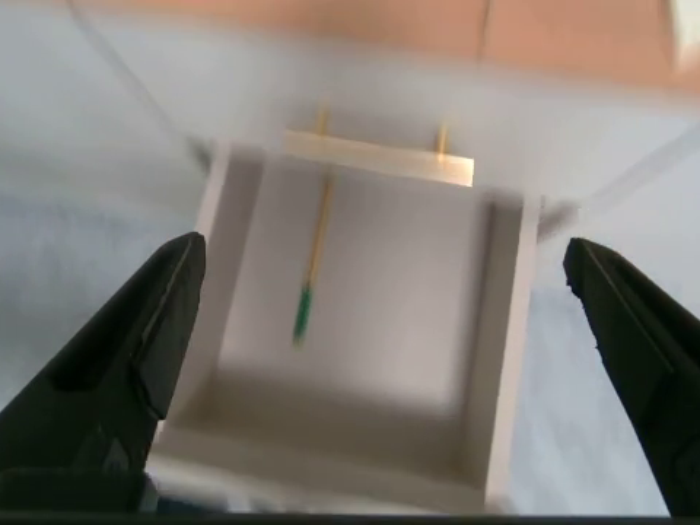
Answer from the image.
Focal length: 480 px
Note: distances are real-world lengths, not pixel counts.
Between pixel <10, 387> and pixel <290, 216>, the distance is 78.9 cm.
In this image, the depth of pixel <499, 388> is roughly 47.2 cm.
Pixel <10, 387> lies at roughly 99.8 cm from the camera.
